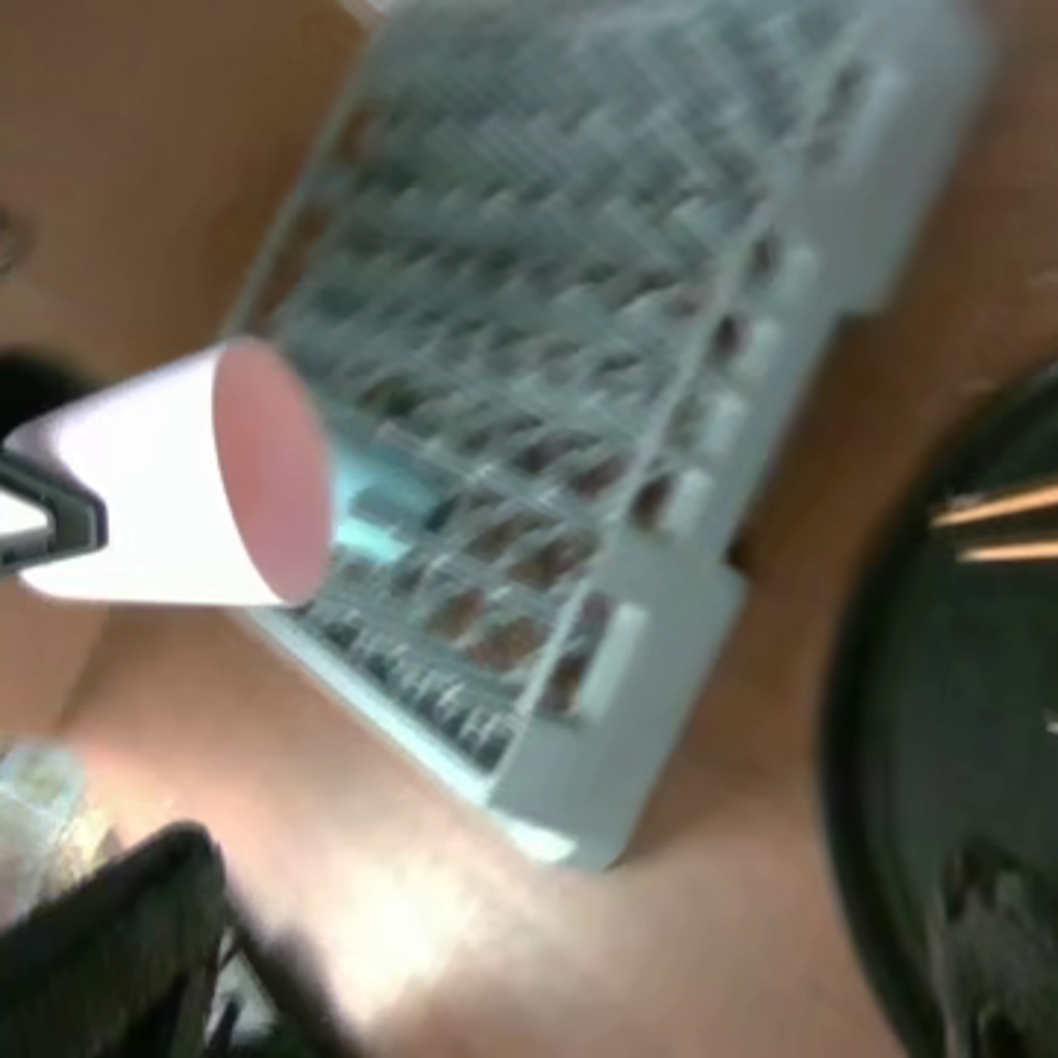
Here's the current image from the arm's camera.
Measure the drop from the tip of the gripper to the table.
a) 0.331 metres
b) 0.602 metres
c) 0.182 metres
a)
